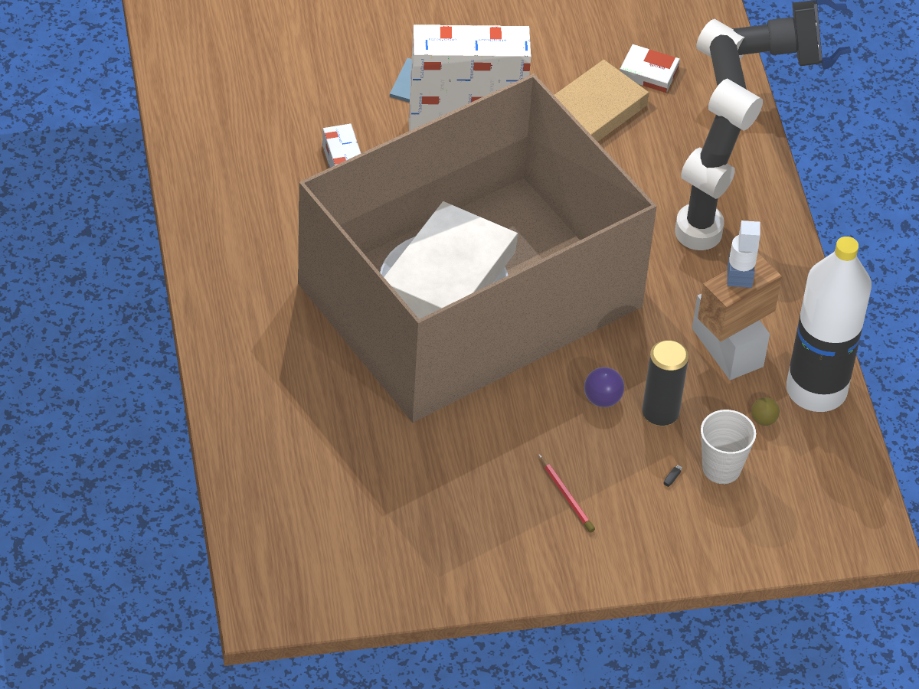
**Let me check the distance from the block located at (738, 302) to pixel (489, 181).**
48 cm

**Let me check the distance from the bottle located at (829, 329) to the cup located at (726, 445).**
22 cm

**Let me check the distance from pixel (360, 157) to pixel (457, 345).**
31 cm

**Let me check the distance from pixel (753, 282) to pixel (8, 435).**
149 cm

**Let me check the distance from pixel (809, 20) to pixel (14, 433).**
154 cm

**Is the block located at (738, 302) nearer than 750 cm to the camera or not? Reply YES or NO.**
YES

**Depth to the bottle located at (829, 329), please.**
441 cm

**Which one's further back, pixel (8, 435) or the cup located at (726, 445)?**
pixel (8, 435)

